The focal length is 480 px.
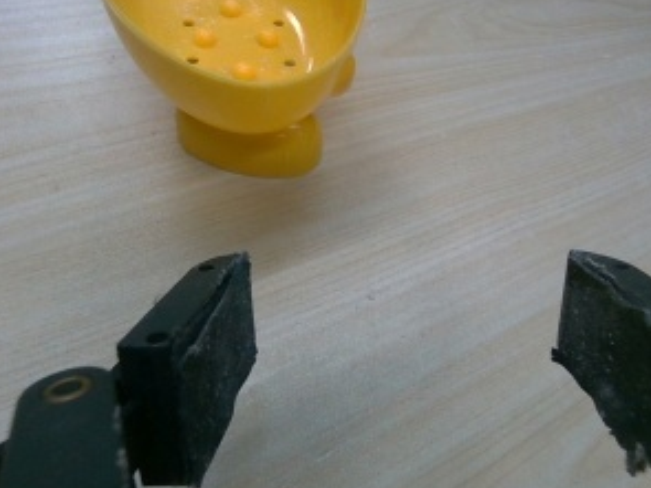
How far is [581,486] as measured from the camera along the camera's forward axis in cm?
12.2

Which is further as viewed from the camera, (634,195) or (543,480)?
(634,195)

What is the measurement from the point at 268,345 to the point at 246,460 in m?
0.030

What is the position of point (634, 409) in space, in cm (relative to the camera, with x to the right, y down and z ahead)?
(5.0, 2.7, 7.2)

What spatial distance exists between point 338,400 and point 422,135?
0.368 feet

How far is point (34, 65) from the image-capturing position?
0.183m

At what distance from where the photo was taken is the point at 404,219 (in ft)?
0.543

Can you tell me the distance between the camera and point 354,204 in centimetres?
16.6

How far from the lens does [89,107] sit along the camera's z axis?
175 mm

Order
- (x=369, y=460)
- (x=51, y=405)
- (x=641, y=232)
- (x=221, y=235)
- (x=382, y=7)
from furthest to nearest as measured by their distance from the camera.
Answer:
(x=382, y=7), (x=641, y=232), (x=221, y=235), (x=369, y=460), (x=51, y=405)

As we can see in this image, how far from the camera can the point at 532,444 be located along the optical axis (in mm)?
127

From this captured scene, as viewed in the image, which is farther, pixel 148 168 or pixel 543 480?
pixel 148 168

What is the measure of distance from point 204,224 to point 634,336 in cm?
12.1

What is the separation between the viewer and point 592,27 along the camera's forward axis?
0.266 m

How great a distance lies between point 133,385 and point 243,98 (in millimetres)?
85

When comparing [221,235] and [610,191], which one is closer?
[221,235]

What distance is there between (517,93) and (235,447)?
0.191 m

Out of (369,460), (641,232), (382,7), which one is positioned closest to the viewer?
(369,460)

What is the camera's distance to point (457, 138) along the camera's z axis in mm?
194

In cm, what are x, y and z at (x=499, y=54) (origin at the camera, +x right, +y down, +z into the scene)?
(8.8, -9.6, 23.4)

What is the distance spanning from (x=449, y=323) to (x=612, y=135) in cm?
13.7

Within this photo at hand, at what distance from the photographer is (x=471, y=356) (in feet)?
0.458

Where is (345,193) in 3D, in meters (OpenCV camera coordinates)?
(0.007, -0.018, 0.169)
